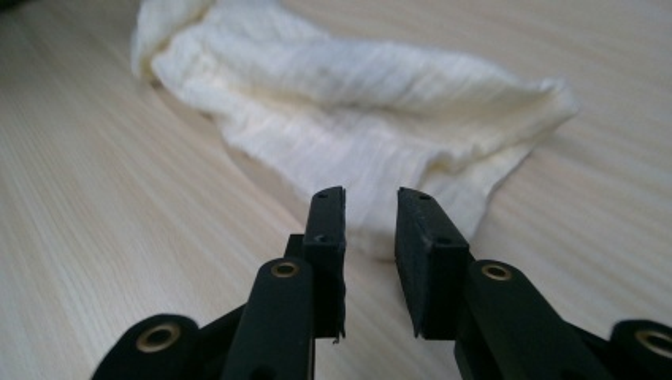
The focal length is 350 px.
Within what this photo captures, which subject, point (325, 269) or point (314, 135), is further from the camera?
point (314, 135)

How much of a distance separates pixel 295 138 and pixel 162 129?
0.285 feet

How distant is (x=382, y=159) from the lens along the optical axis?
0.489 ft

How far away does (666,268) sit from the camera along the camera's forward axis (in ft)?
0.43

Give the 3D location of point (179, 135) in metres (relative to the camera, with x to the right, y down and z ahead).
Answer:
(-0.088, -0.032, 0.195)

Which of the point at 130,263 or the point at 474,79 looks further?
the point at 130,263

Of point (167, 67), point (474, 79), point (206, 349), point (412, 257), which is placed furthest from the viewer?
point (167, 67)

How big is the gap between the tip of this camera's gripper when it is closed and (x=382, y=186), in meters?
0.03

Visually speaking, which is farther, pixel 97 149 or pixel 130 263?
pixel 97 149

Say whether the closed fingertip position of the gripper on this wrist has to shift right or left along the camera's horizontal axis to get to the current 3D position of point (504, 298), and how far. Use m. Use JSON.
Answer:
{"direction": "right", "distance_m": 0.021}

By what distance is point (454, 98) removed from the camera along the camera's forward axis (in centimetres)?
13.9

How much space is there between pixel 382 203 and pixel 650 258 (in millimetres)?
107

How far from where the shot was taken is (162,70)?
0.648 ft

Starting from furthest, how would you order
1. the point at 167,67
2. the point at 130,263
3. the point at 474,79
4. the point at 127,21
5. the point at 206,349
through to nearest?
1. the point at 127,21
2. the point at 167,67
3. the point at 130,263
4. the point at 474,79
5. the point at 206,349

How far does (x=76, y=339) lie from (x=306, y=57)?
15.5 cm

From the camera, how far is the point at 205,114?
0.649 feet

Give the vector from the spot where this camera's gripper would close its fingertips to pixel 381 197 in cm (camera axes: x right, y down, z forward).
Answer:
(0.9, -0.6, 2.3)

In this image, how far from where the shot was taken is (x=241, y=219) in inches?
6.38

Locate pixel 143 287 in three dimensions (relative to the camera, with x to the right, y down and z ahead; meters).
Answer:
(-0.083, 0.042, 0.149)

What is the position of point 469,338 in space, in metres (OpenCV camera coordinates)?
(0.026, 0.029, 0.067)

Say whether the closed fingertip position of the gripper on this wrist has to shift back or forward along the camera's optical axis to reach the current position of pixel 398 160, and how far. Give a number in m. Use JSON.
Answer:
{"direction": "forward", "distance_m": 0.034}

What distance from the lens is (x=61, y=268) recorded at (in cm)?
15.8

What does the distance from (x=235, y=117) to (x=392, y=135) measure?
8.3cm

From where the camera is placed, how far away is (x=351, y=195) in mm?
140

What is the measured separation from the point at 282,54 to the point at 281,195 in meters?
0.07

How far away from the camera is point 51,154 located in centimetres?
19.8

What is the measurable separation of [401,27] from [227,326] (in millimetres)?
220
